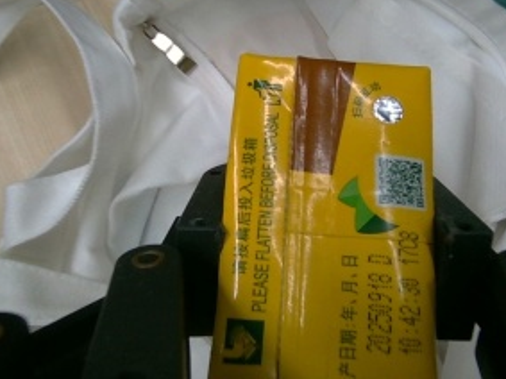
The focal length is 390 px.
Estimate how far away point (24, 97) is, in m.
0.216
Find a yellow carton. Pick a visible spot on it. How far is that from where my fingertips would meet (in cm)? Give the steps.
Where the fingertips would meet: pixel (307, 187), depth ≈ 11.2 cm
Yellow carton: pixel (326, 311), depth ≈ 7.1 cm
Ahead = object depth − fingertip depth = 7.1 − 11.2 = -4.1 cm
Right of the fingertips ≈ 0.0 cm
Down from the fingertips ≈ 2.0 cm
Straight-line distance = √(ahead² + right² + down²) = √((-4.1)² + 0.0² + 2.0²) = 4.6 cm
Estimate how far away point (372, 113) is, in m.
0.080
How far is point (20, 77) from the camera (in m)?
0.219
